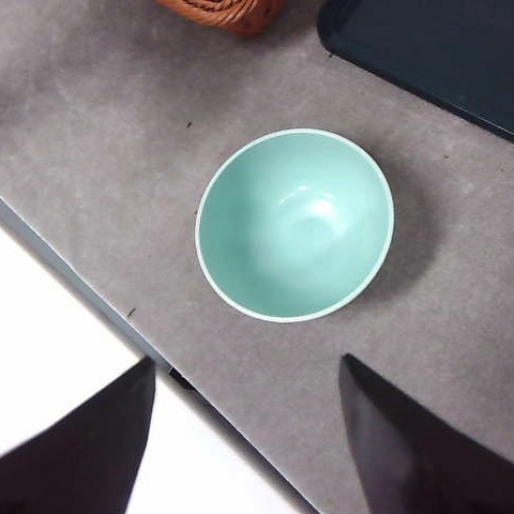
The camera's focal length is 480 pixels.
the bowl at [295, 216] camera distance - 34 cm
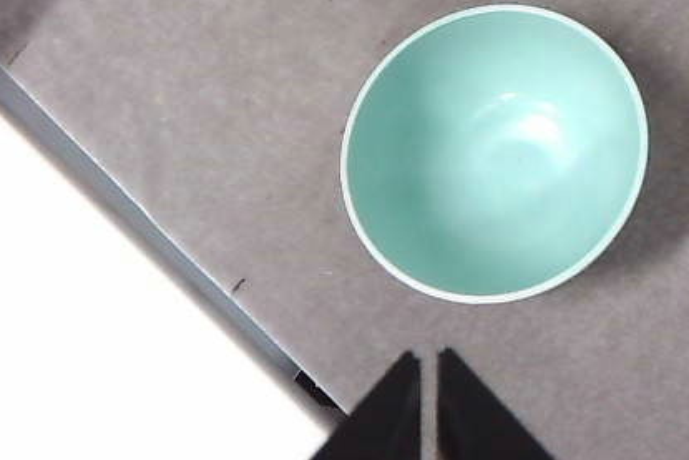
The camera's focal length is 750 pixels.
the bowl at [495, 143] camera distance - 34 cm
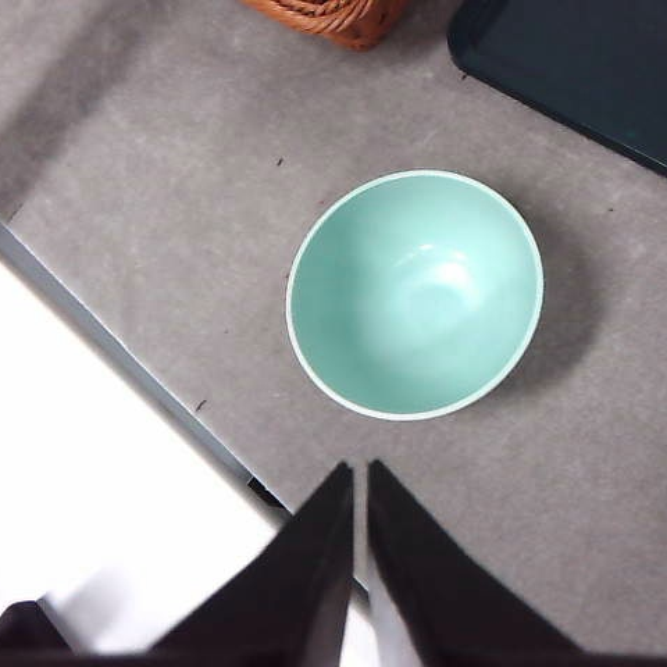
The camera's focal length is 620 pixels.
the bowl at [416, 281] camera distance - 34 cm
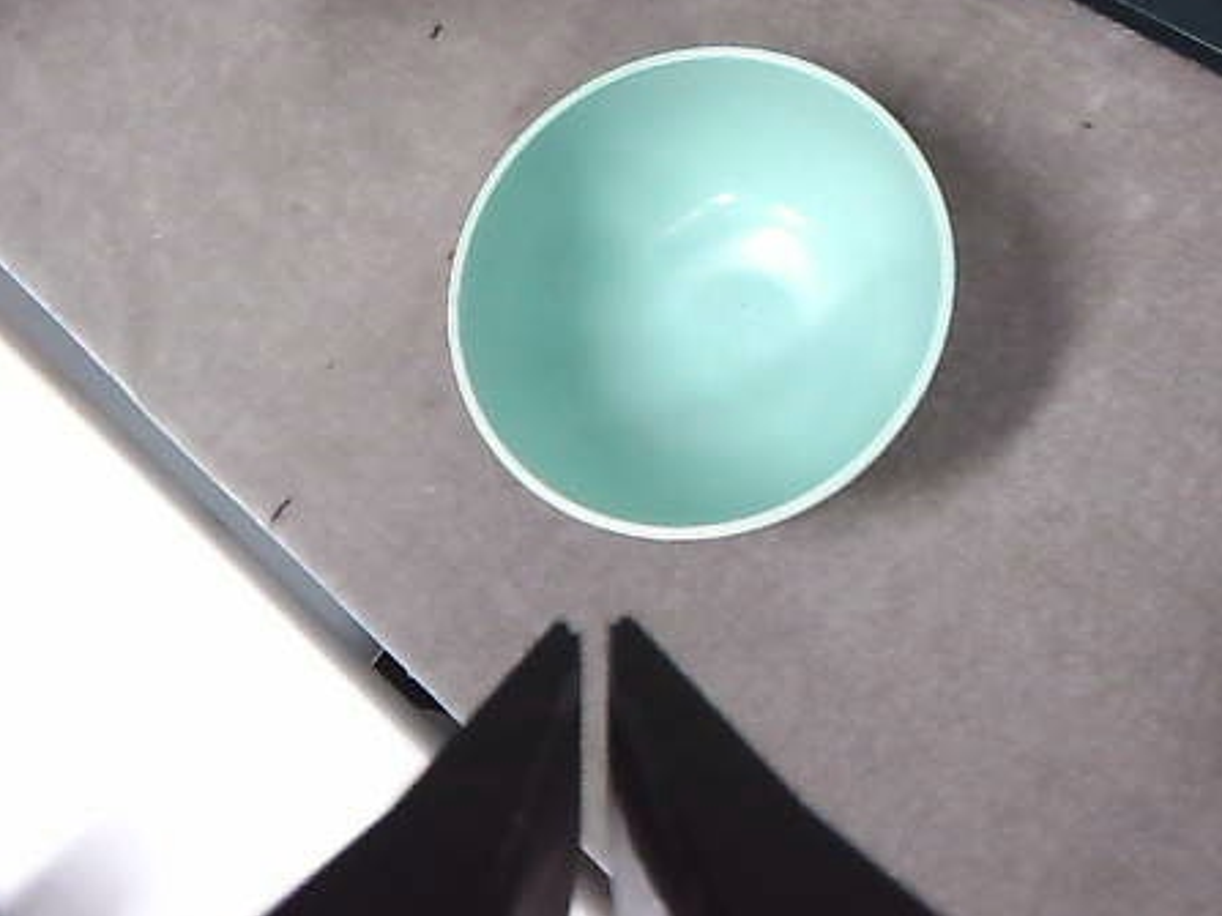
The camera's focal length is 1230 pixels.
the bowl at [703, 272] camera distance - 34 cm
